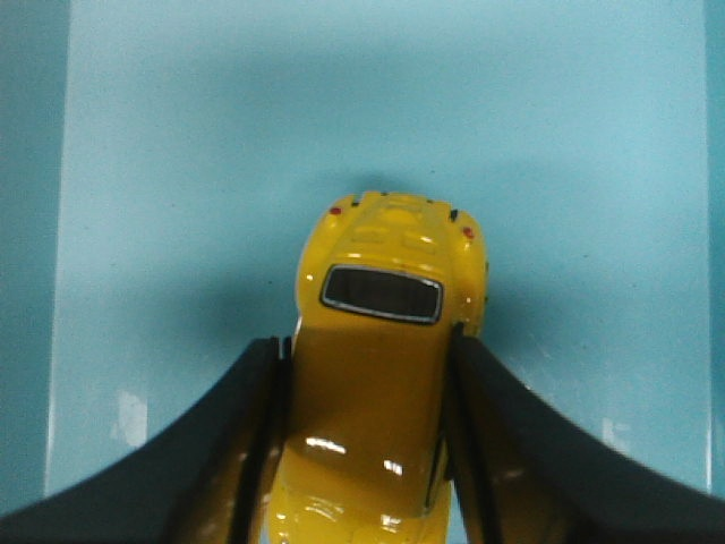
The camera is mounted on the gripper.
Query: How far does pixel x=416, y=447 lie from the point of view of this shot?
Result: 0.116 meters
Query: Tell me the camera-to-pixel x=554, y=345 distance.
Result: 0.189 meters
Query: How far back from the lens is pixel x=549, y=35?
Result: 0.195 meters
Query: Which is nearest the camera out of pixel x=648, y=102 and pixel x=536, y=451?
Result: pixel x=536, y=451
